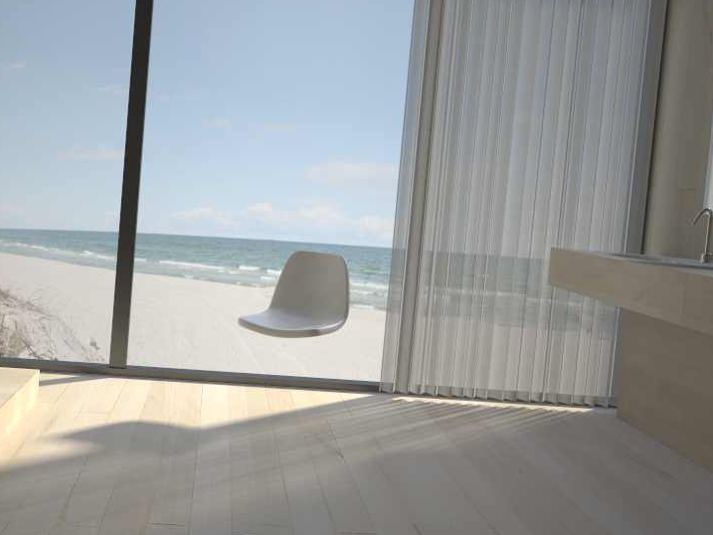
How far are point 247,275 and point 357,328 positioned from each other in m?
2.01

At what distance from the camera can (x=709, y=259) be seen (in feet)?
11.7

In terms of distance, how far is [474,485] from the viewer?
9.87 feet

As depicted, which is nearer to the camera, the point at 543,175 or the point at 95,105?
the point at 543,175

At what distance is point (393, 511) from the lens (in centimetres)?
268

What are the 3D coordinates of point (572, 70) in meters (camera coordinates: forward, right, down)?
(4.15, 1.00, -0.92)

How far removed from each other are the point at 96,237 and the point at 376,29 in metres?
5.60

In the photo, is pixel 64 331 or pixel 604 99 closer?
pixel 604 99

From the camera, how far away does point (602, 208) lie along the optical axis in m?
4.23

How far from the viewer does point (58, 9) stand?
13.2 meters

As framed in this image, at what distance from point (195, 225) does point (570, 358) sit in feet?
34.8

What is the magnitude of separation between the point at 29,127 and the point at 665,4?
36.7ft

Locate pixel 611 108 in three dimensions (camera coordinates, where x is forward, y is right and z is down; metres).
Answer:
(4.20, 1.19, -0.75)

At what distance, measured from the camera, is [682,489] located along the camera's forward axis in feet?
10.5

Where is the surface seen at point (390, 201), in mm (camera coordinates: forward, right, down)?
(14363, 545, -1079)

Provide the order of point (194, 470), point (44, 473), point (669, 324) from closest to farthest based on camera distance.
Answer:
1. point (44, 473)
2. point (194, 470)
3. point (669, 324)

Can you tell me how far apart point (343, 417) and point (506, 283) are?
1.05m

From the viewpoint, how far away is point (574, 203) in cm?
422

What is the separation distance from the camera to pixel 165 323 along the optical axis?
14.2m

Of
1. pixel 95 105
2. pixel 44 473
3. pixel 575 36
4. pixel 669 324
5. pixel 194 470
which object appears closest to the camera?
pixel 44 473

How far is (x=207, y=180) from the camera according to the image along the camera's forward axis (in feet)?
46.4

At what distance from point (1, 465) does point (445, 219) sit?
2.27m
